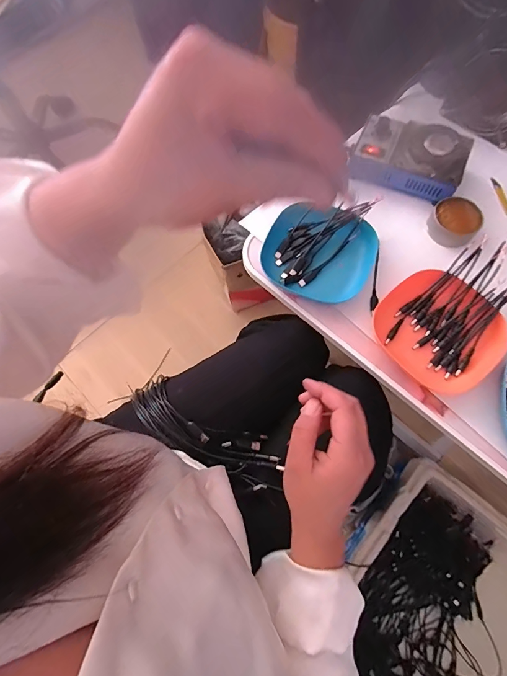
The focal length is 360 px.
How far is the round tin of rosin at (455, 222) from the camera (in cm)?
49.6
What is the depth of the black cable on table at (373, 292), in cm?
48.1
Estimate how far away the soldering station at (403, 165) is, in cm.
51.4
